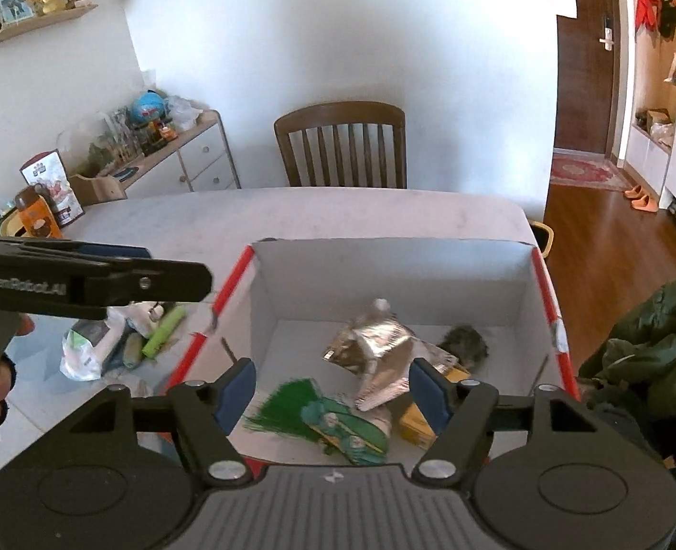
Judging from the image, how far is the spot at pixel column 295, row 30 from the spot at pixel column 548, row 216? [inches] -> 63.6 in
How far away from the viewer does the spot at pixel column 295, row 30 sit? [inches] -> 40.8 in
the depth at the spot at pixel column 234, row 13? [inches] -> 40.0 in
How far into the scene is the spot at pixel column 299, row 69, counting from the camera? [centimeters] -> 113.6 cm
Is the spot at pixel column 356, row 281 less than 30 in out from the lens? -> yes
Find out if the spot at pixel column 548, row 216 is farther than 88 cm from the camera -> yes
